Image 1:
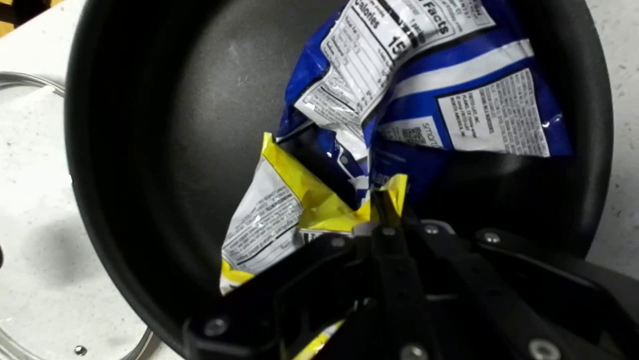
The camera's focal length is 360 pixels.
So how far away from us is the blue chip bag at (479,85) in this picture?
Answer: 6.3in
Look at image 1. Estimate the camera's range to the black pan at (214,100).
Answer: 9.8in
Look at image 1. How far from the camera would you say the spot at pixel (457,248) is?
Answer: 4.5in
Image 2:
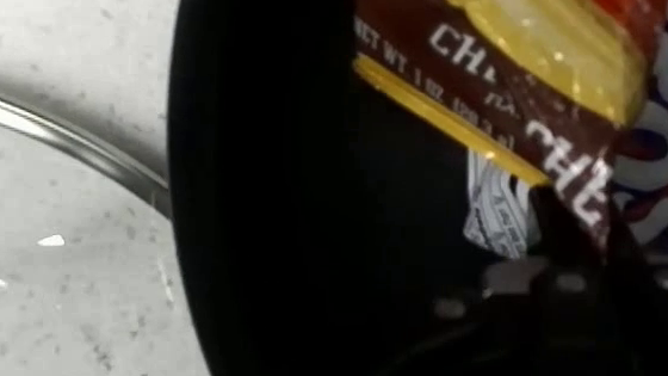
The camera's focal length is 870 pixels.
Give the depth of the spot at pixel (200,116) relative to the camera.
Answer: 6.7in
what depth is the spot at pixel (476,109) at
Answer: 6.2in
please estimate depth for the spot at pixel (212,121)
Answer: 6.8in
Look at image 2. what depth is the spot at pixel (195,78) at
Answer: 6.6in
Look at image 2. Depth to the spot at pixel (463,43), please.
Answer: 6.0in
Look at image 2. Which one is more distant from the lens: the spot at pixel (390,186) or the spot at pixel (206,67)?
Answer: The spot at pixel (390,186)
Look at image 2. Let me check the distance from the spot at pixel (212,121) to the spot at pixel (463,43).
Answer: 2.0in
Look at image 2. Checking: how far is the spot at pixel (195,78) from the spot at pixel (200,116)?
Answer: 0.3in
